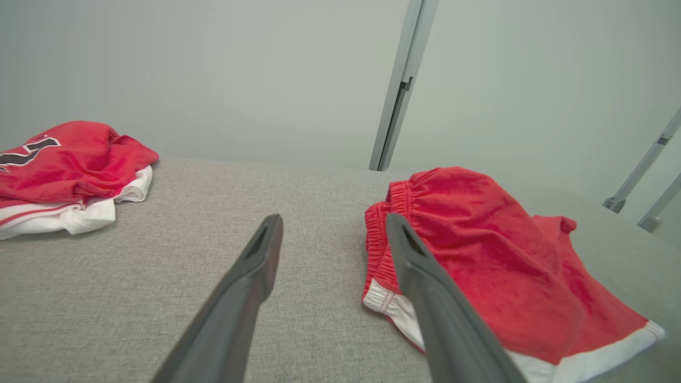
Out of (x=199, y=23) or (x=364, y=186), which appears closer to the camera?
(x=364, y=186)

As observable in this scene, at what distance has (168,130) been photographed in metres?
0.624

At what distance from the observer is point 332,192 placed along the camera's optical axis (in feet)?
1.171

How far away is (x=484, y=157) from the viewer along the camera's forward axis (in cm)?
81.7

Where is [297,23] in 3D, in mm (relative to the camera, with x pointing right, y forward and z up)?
(-92, 556, 347)

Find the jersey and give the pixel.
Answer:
(64, 170)

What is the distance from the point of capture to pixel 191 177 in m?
0.342

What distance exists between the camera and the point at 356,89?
2.138ft

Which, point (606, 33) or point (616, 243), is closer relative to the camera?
point (616, 243)

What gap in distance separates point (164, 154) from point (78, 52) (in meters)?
0.260

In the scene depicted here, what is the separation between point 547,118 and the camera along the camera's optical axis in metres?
0.771

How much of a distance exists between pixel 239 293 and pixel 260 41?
0.616 meters

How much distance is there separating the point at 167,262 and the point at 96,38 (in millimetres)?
578

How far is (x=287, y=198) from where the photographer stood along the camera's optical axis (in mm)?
323

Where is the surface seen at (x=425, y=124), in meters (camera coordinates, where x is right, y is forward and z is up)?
(0.239, 0.738, 0.171)

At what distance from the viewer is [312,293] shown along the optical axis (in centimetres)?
21.0

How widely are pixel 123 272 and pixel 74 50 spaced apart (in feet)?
1.940

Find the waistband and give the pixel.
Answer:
[380,229]

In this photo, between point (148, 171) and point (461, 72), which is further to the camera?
point (461, 72)
